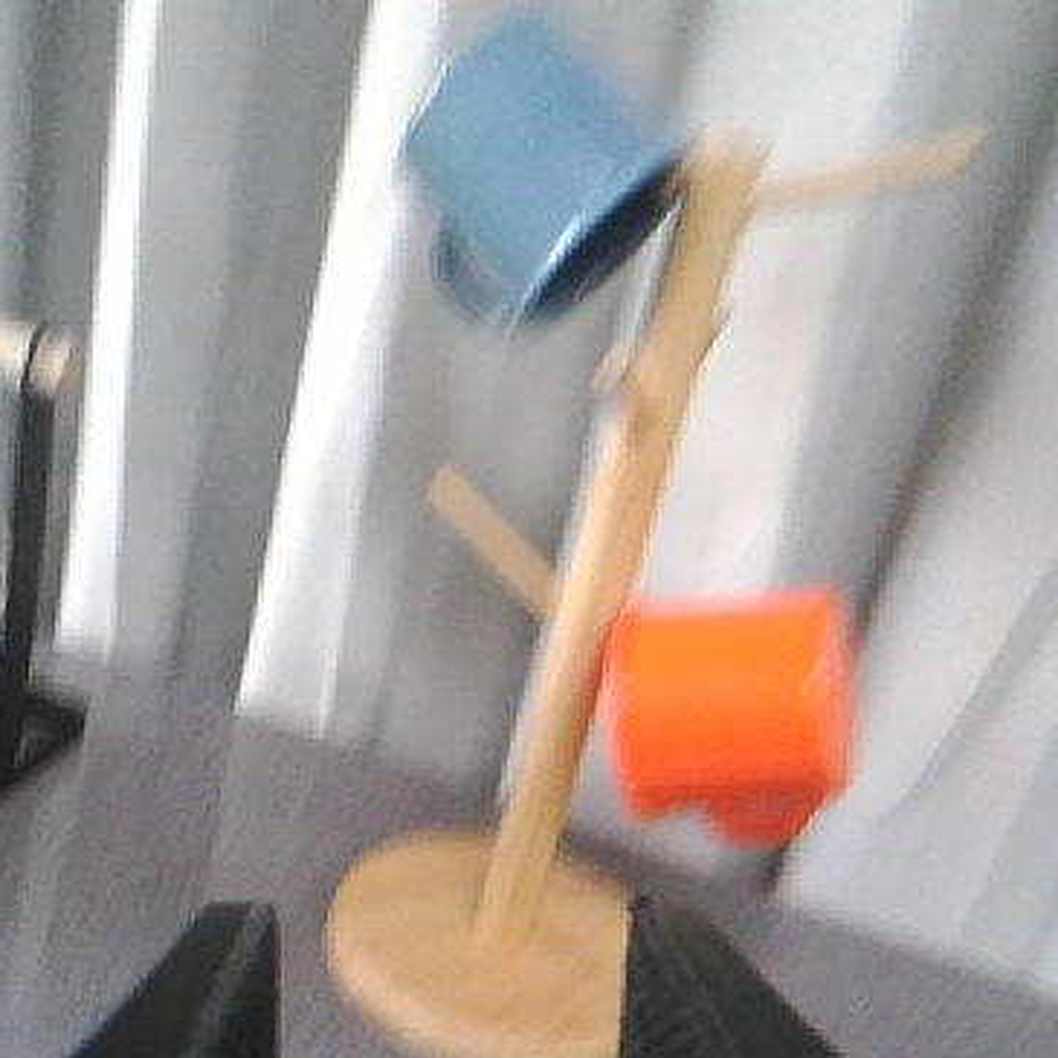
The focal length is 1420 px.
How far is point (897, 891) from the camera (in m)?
0.617
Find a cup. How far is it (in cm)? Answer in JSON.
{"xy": [543, 166], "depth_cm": 43.5}
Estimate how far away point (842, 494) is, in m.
0.584
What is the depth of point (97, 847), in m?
0.558
